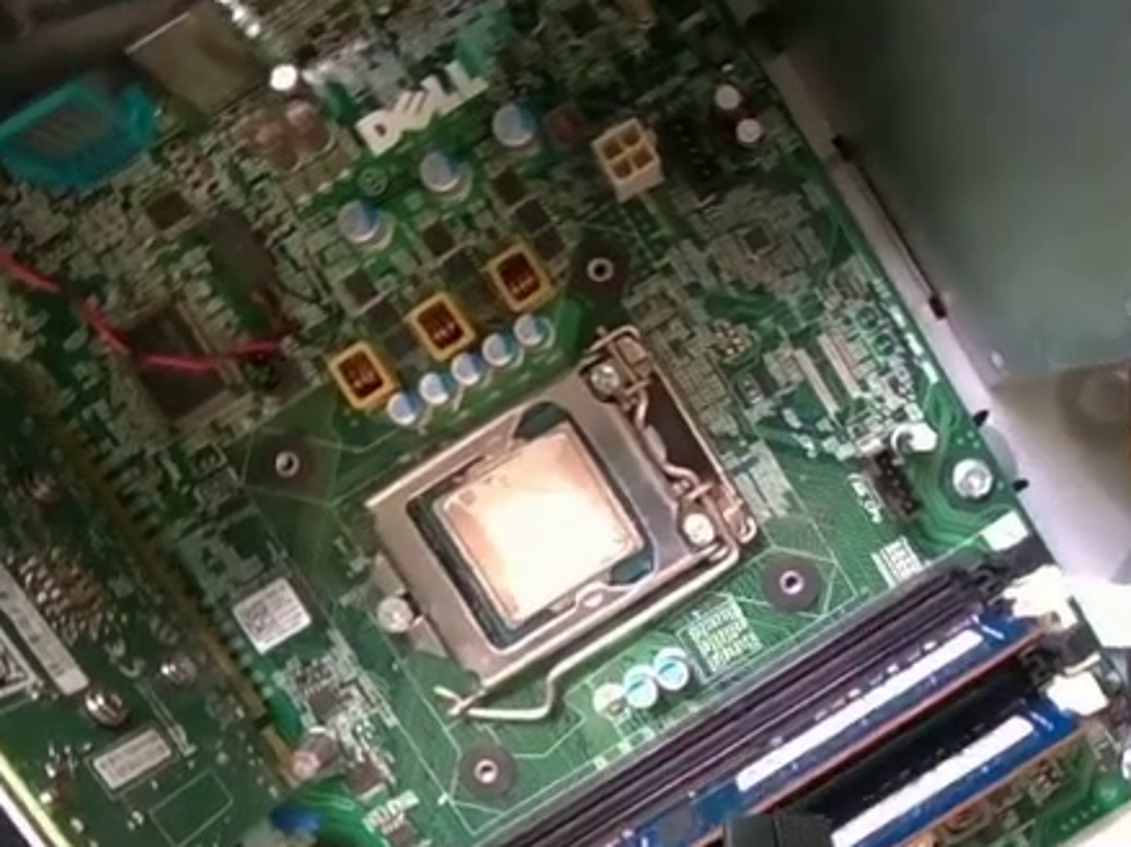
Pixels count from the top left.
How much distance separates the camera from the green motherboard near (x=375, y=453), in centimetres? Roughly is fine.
approximately 21 cm
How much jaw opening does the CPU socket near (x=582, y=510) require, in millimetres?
approximately 68 mm
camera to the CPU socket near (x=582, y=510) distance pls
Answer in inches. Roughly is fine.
approximately 8 in
